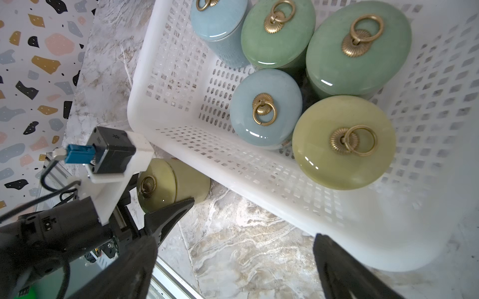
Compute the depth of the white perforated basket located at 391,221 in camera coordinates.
approximately 5.6 inches
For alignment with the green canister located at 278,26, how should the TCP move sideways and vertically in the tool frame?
right by 1.6 inches / up by 4.5 inches
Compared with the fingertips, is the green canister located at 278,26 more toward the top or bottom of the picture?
top
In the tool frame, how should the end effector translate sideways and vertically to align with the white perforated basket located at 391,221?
right by 5.2 inches / down by 1.1 inches
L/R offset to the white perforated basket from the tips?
right by 5.2 inches
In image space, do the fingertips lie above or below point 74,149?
below
